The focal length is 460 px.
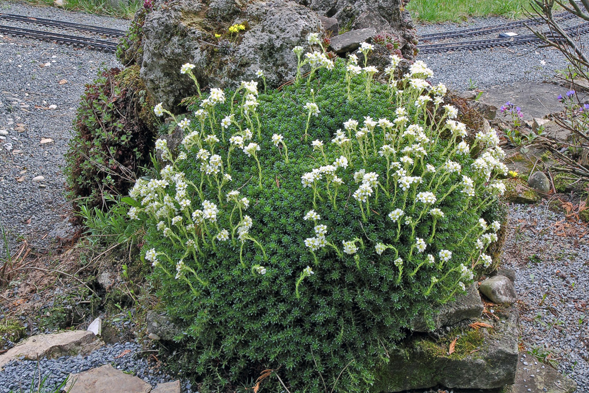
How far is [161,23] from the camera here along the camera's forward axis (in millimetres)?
4293

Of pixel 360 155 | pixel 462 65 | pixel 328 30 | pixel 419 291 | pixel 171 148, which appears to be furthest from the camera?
pixel 462 65

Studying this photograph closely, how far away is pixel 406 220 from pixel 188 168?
5.56ft

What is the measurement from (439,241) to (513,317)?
2.99ft

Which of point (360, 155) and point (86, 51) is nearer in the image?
point (360, 155)

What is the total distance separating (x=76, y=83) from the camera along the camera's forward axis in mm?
8289

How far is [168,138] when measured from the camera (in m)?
4.23

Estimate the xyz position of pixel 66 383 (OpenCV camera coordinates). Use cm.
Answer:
(-135, 111, 271)

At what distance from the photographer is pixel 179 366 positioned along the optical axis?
291 cm

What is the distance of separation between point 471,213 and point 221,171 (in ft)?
5.77

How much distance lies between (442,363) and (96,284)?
2.87 meters

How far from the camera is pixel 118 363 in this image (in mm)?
2992

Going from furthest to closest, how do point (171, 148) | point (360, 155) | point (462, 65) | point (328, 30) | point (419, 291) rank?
point (462, 65), point (328, 30), point (171, 148), point (360, 155), point (419, 291)

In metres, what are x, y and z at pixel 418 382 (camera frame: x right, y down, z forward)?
(0.80, 1.19, 2.93)

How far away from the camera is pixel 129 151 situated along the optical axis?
486 centimetres

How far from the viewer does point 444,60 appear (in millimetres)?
9383

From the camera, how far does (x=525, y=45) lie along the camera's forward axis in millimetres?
10328

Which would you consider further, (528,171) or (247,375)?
(528,171)

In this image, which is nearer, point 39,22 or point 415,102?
point 415,102

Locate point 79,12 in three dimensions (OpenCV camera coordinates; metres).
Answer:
(-5.43, -4.64, 11.50)

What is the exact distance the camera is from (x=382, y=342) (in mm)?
2775

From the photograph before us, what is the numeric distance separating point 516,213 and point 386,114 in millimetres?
2234

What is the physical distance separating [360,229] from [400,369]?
0.94 metres
